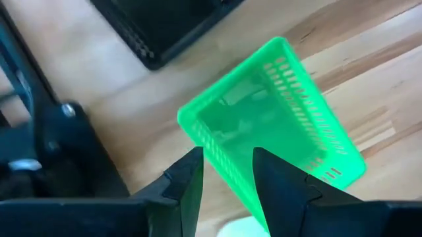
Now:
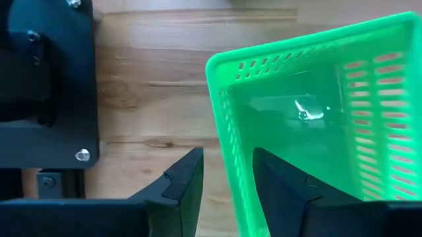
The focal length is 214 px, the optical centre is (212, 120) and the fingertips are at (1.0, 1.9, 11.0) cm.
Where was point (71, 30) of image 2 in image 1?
[76, 133]
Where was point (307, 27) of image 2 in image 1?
[228, 51]
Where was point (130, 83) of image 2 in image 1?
[130, 144]
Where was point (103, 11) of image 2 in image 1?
[87, 104]
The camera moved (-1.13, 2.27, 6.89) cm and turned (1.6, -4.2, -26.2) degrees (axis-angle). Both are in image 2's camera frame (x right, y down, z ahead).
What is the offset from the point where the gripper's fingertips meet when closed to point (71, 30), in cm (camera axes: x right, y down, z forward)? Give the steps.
Same point in image 1: (76, 133)
Lens distortion: small
Corrected for the turn = (76, 133) rotated by (-1.6, 4.2, 26.2) degrees = (103, 83)
Disparity in y = 83 - 30 = 53 px
Pixels from centre = 83 - 120 = -37 px
Depth = (focal length × move down - pixels from centre × move ahead) / disparity = (214 × 2.27 - (-37) × 6.89) / 53 = (485.78 - (-254.93)) / 53 = 740.71 / 53 = 14.0 cm
Right of the camera ≈ -9.4 cm
Down from the camera ≈ -6.0 cm
From the fingertips = (right, down, depth) - fingertips = (-9.4, -6.0, 14.0) - (1.0, 1.9, 11.0) = (-10.4, -7.9, 3.0) cm
Between the fingers? no
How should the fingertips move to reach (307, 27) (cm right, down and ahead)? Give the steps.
Same point in image 1: (228, 51)
Lens distortion: small
Corrected for the turn = (228, 51) rotated by (-1.6, 4.2, 26.2) degrees = (271, 74)
Disparity in y = 74 - 27 = 47 px
Pixels from centre = 74 - 120 = -46 px
Depth = (focal length × move down - pixels from centre × move ahead) / disparity = (214 × 2.27 - (-46) × 6.89) / 47 = (485.78 - (-316.94)) / 47 = 802.72 / 47 = 17.1 cm
Right of the camera = (x - centre x) × depth / focal length = (307 - 212) × 17.1 / 214 = 7.6 cm
Down from the camera = (y - centre y) × depth / focal length = (27 - 120) × 17.1 / 214 = -7.4 cm
From the fingertips = (right, down, depth) - fingertips = (7.6, -7.4, 17.1) - (1.0, 1.9, 11.0) = (6.6, -9.3, 6.1) cm
Between the fingers? no
